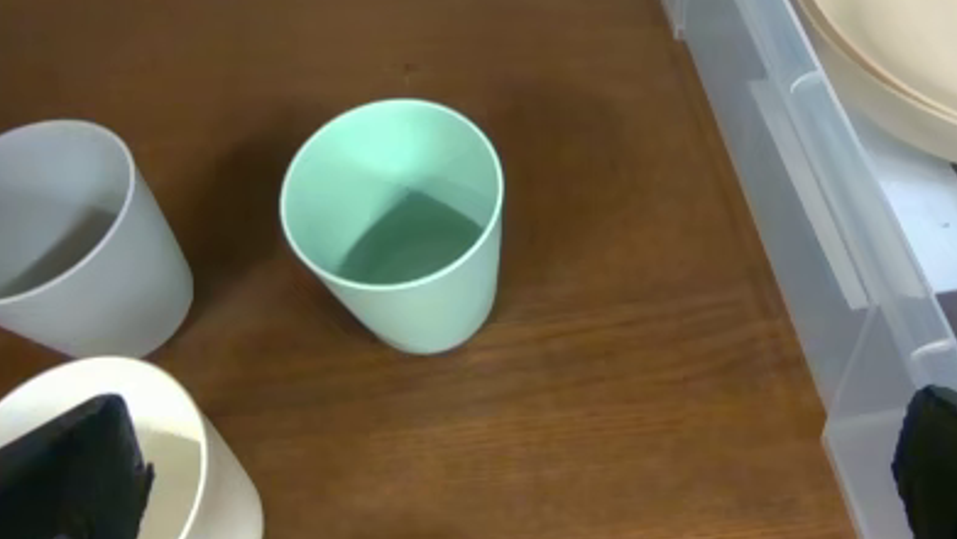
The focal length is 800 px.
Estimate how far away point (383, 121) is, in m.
0.295
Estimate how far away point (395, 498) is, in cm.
29.3
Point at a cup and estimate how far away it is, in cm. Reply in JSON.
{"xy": [45, 251], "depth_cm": 32.8}
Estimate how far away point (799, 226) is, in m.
0.291
